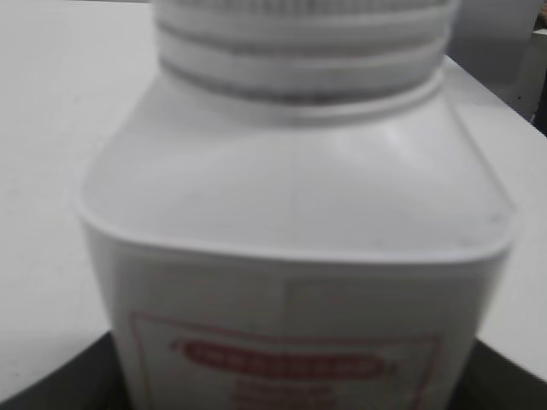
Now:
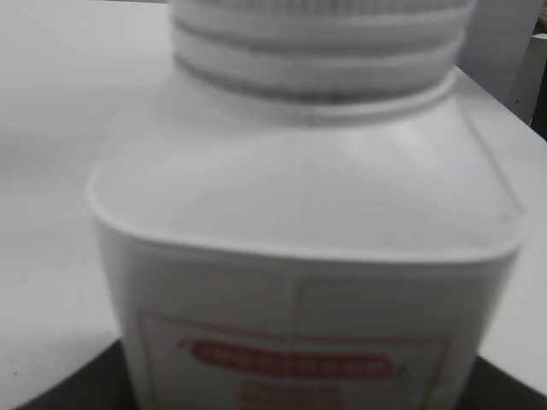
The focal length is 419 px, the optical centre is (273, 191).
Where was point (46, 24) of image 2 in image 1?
[41, 28]
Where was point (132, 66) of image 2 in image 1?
[126, 68]
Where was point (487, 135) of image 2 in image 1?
[478, 132]
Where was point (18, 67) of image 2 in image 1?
[13, 71]
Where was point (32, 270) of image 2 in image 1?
[30, 273]
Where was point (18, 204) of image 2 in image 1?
[15, 208]
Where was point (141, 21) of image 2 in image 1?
[135, 23]
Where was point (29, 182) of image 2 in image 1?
[26, 186]
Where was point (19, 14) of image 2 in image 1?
[13, 18]
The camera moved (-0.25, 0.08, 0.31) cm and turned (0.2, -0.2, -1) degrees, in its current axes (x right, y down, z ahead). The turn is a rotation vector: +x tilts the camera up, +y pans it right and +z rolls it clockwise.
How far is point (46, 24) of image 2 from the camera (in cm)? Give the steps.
Match in image 1: (41, 28)
Lens distortion: small
With the camera's turn undone = (41, 28) rotated by (-0.2, 0.2, 1) degrees = (46, 26)
Shift in y = 26 - 24 = 2 px, too small to triangulate
Depth: about 45.9 cm
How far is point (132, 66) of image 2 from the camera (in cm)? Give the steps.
Match in image 1: (126, 68)
Lens distortion: small
With the camera's turn undone = (126, 68) rotated by (-0.2, 0.2, 1) degrees = (130, 67)
Shift in x = 130 - 132 = -2 px, too small to triangulate
Depth: about 35.2 cm
